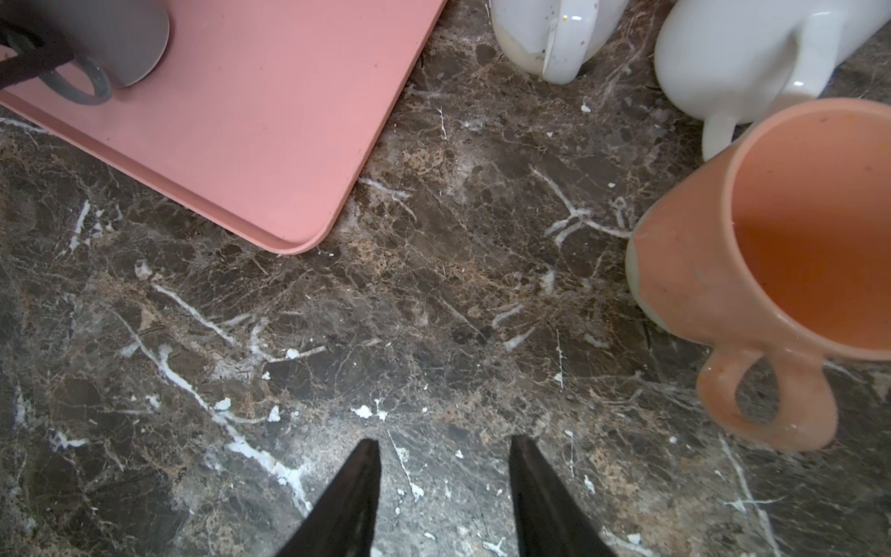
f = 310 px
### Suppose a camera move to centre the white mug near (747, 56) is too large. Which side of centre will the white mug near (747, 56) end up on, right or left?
Left

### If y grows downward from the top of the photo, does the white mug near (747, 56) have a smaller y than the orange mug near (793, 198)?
Yes

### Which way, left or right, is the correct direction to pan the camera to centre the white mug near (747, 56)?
Right

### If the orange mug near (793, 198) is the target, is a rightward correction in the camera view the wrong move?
No

